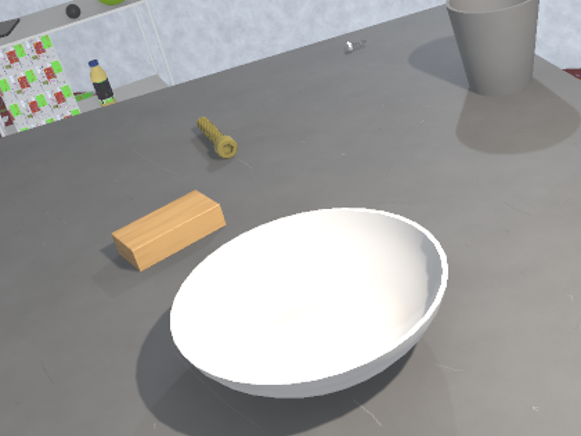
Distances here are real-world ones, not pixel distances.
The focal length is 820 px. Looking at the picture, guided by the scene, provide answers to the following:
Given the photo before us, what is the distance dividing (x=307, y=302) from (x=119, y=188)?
0.270 meters

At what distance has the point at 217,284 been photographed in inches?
19.95

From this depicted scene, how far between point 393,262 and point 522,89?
281 mm

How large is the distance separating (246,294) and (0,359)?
0.552 feet

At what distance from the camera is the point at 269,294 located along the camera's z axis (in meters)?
0.515

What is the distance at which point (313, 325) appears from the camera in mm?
487

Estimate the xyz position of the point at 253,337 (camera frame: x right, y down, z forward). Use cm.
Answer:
(-2.2, 7.1, 49.1)

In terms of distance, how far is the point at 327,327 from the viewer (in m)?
0.483

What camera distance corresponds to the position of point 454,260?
0.515 meters

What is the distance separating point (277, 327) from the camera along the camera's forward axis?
0.494m

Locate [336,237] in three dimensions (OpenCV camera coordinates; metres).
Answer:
(0.030, 0.012, 0.523)

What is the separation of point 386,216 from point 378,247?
20 millimetres

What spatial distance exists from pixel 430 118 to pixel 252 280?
259mm

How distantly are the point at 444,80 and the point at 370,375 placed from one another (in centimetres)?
41.5

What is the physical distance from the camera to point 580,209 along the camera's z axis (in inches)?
20.89

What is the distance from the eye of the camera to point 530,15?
663 millimetres

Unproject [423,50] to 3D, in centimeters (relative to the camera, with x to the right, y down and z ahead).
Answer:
(13.5, -16.9, 82.6)

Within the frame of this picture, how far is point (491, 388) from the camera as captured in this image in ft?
1.363
